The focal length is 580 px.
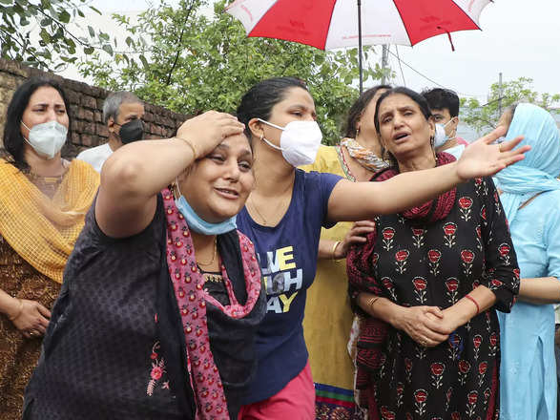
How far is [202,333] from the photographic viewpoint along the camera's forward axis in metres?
1.52

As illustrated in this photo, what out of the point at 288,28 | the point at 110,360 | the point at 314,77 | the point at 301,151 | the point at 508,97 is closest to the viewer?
the point at 110,360

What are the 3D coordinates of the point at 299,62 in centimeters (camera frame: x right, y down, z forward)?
(33, -254, 991)

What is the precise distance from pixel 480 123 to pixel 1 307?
31827 millimetres

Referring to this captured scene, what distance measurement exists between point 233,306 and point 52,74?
339cm

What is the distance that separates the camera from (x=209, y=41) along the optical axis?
993 cm

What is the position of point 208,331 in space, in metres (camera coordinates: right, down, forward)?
(-0.19, 0.33, 1.56)

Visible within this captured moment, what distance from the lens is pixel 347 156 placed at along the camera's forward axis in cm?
310

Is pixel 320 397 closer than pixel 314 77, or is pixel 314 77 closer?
pixel 320 397

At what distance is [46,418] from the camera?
154cm

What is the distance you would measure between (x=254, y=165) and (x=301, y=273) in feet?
1.68

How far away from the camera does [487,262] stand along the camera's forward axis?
248cm

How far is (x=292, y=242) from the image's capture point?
2.17 m

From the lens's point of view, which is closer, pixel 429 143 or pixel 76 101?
pixel 429 143

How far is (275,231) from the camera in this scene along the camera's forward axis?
2.20 m

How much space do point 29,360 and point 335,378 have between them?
143 cm

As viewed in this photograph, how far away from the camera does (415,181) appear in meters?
1.98

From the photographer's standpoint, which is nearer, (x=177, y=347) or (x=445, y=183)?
(x=177, y=347)

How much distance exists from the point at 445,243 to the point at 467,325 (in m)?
0.37

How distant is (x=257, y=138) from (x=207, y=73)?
7.58 metres

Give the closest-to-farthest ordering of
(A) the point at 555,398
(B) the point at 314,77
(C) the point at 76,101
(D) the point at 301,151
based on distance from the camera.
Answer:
(D) the point at 301,151, (A) the point at 555,398, (C) the point at 76,101, (B) the point at 314,77

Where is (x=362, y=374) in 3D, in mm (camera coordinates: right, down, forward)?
(371, 744, 2603)

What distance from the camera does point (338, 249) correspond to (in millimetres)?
2717
